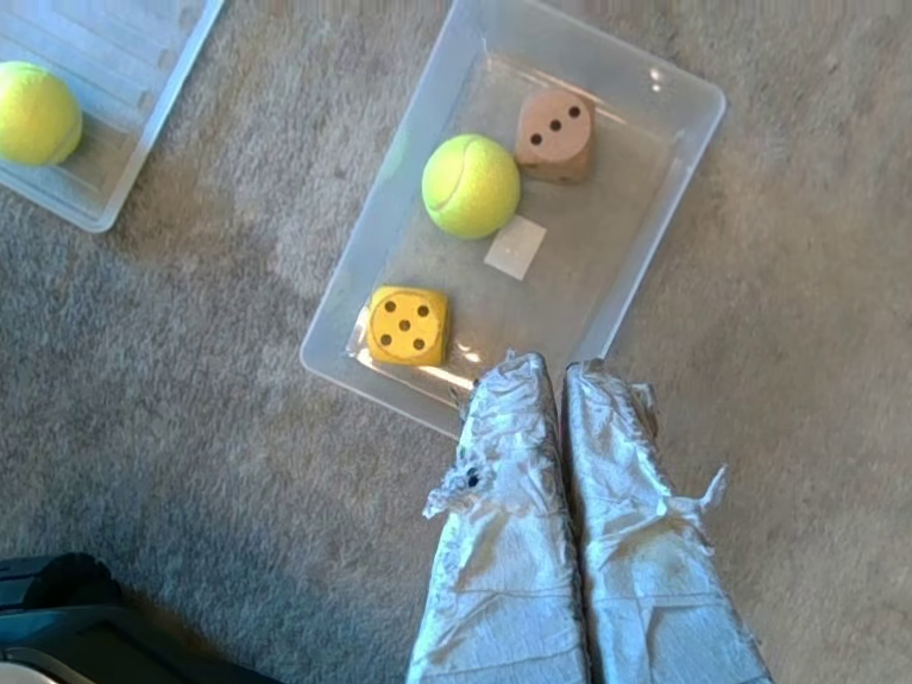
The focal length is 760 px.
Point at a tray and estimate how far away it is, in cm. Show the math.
Position in the image: (515, 49)
Edge pixels: (382, 166), (637, 286)
Span in pixels = √((637 − 382)² + (286 − 166)²) = 282 px
Real span ≈ 20.2 cm
Depth = focal length × real span / span in pixels = 760 × 20.2 / 282 = 54.4 cm
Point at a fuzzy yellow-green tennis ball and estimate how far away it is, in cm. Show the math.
Position in the image: (24, 108)
Edge pixels: (24, 62), (24, 163)
Span in pixels = 163 − 62 = 101 px
Real span ≈ 6.4 cm
Depth = focal length × real span / span in pixels = 760 × 6.4 / 101 = 48.2 cm
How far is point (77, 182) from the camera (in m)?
0.548
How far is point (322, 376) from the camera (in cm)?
55.9
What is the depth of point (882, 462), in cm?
55.4
